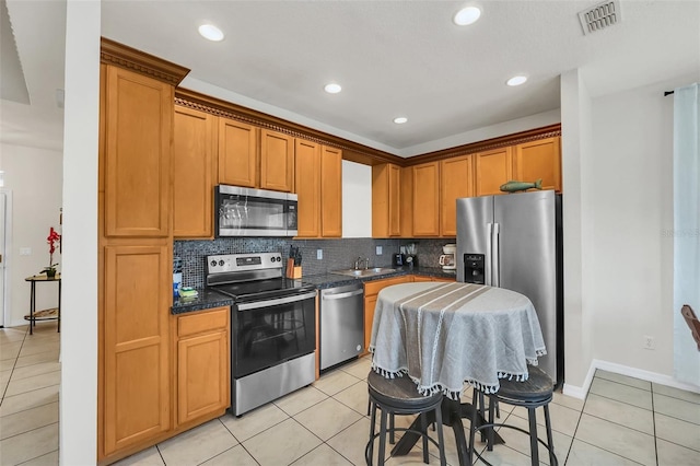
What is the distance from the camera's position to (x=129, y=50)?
1820mm

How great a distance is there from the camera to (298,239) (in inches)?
129

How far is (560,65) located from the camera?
2438mm

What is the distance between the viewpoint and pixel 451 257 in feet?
13.4

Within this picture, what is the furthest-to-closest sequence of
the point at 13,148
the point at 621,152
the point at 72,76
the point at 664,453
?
the point at 13,148, the point at 621,152, the point at 664,453, the point at 72,76

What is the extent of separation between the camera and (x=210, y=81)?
2.67 meters

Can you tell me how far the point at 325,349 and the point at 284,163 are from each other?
1.91 m

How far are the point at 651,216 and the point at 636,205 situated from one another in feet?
0.50

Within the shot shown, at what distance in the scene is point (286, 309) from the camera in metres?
2.59

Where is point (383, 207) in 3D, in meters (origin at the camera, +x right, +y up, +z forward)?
(0.47, 0.36, 4.27)

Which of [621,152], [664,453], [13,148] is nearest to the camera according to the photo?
[664,453]

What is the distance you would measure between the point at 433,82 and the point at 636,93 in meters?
2.01

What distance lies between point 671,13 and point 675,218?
67.6 inches

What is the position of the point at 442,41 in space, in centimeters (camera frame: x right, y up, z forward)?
(64, 133, 209)

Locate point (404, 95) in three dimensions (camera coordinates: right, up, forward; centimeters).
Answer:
(53, 134, 295)

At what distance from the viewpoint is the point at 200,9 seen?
1.80 metres

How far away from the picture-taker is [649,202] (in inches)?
112

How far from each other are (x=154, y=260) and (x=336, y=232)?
196cm

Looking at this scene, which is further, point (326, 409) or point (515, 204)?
point (515, 204)

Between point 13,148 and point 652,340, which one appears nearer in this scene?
point 652,340

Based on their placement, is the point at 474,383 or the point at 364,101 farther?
the point at 364,101

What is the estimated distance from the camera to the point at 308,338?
2783 millimetres

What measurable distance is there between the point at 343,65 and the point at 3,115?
4.10 meters
